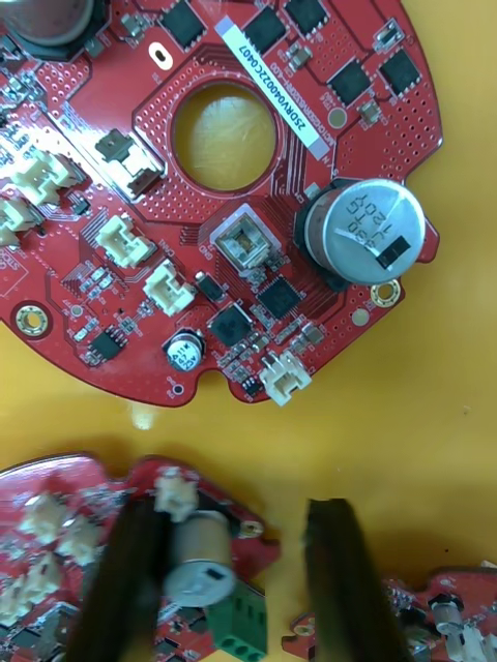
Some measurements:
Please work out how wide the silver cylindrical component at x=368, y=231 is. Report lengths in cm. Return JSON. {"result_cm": 1.9}
